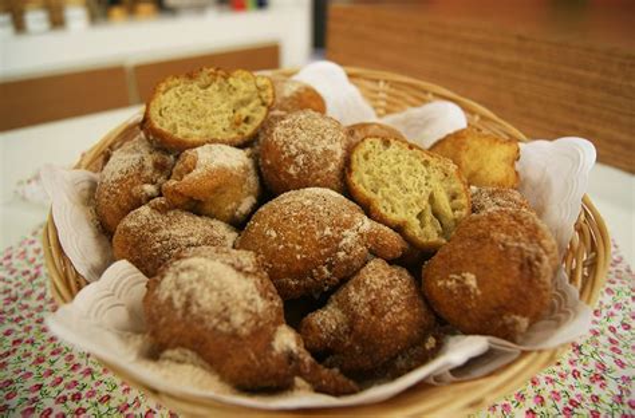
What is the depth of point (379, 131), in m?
0.266
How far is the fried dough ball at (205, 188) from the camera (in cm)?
22.4
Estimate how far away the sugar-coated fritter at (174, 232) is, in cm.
21.2
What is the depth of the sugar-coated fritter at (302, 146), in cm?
22.8
